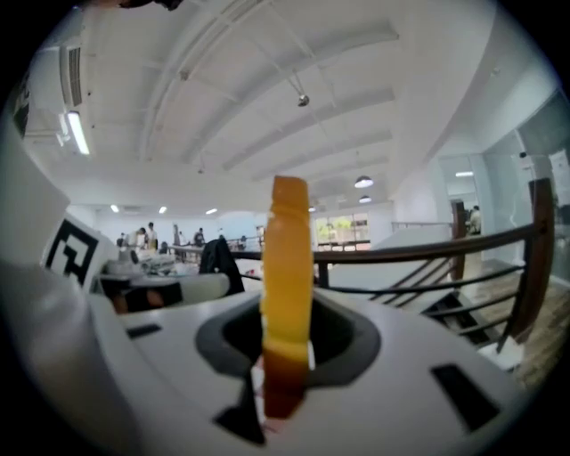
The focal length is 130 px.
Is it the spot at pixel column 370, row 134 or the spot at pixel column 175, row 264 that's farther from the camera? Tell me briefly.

the spot at pixel column 370, row 134

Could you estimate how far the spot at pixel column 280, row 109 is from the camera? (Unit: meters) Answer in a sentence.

I'd say 2.37 m.

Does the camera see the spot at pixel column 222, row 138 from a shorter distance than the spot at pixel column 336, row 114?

no

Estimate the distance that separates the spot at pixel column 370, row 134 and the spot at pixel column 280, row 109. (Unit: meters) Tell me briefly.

~2.60 m

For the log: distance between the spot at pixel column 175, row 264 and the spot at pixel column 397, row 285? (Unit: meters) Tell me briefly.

Just about 2.90 m.

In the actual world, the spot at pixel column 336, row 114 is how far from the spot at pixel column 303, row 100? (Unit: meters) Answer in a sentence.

They're about 1.52 m apart.

